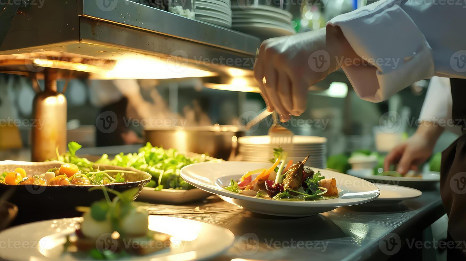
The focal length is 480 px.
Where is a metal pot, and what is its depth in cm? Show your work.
Pixel: (197, 139)
Edges: (145, 135), (236, 142)
Span in pixels = sqrt((236 - 145)^2 + (142 - 135)^2) = 91 px
Actual span ≈ 20.1 cm
Depth = focal length * actual span / span in pixels = 480 * 20.1 / 91 = 106.0 cm
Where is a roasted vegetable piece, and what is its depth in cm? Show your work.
Pixel: (294, 175)
Edges: (286, 190), (307, 155)
Span in pixels = sqrt((307 - 286)^2 + (190 - 155)^2) = 41 px
Actual span ≈ 6.2 cm
Depth = focal length * actual span / span in pixels = 480 * 6.2 / 41 = 72.6 cm
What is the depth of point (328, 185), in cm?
72.9
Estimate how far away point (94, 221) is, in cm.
51.0
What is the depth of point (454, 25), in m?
0.61
